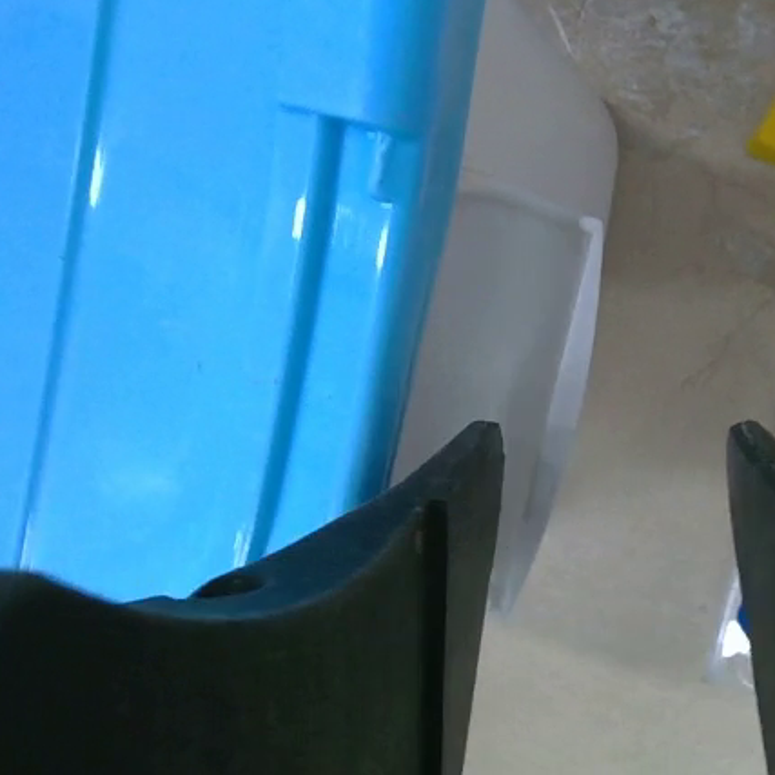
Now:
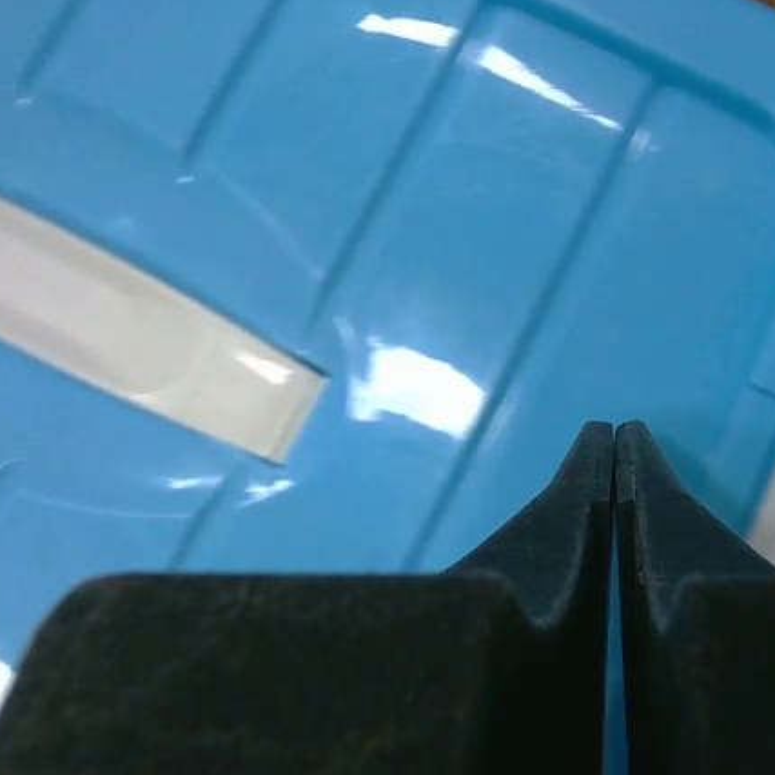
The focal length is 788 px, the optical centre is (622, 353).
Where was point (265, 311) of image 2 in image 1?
out of view
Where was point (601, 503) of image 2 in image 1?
on the gripper
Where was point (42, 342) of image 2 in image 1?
out of view
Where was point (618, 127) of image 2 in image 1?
out of view
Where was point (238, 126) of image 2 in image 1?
out of view
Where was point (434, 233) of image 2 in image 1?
out of view
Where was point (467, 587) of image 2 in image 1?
on the gripper
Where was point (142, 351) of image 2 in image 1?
out of view
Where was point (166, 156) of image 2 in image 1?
out of view
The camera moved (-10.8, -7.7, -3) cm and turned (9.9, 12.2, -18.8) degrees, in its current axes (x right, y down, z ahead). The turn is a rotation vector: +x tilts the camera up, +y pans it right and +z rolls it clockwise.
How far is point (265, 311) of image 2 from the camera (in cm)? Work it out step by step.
Match in image 1: out of view, so can't triangulate
Depth ≈ 15.6 cm
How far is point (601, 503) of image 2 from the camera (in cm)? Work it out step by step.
Match in image 1: it moves with the camera, so can't triangulate
Depth ≈ 10.3 cm
